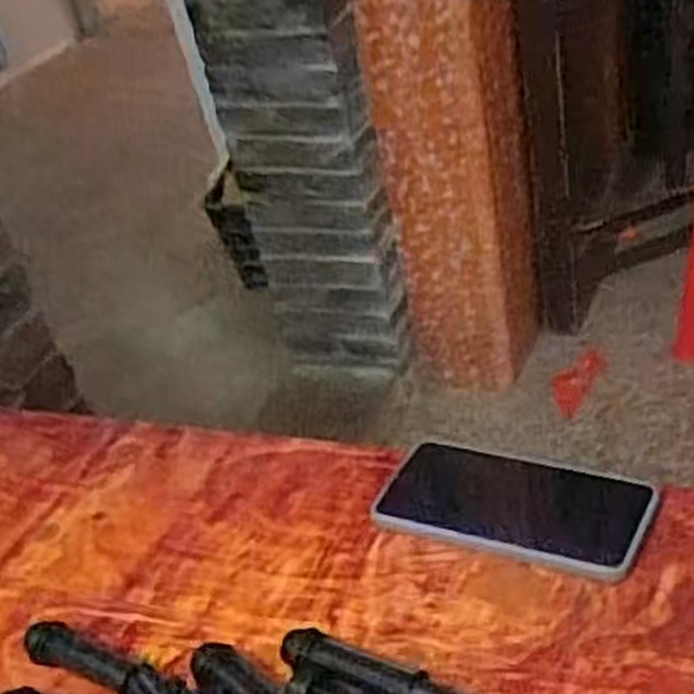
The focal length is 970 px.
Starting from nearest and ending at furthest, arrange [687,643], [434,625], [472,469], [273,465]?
1. [687,643]
2. [434,625]
3. [472,469]
4. [273,465]

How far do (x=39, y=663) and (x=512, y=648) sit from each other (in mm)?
262

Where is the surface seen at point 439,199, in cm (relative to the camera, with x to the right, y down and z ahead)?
(15.4, -23.3, 163.1)

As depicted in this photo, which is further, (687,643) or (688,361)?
(688,361)

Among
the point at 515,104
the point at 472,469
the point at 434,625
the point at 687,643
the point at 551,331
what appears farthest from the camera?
the point at 551,331

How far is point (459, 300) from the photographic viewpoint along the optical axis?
1732 mm

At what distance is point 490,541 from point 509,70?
3.837 feet

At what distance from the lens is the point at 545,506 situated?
56.4cm

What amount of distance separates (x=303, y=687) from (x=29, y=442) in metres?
0.347

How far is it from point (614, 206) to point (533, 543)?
4.974ft

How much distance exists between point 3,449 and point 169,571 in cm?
20.8

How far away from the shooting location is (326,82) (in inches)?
57.35

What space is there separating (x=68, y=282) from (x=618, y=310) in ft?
3.758

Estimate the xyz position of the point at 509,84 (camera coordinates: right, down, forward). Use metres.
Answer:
(0.261, -0.407, 1.598)

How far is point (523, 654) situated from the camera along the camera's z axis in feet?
1.611

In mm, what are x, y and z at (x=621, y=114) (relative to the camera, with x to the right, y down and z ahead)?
(537, -448, 1926)

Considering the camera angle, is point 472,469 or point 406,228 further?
point 406,228

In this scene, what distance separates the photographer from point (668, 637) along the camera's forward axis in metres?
0.481

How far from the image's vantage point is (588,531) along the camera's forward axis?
54.7 cm

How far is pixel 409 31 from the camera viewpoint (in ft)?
4.844

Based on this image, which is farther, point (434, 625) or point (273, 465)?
point (273, 465)

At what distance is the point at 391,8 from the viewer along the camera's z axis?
1.467 m

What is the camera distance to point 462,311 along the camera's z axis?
5.705ft
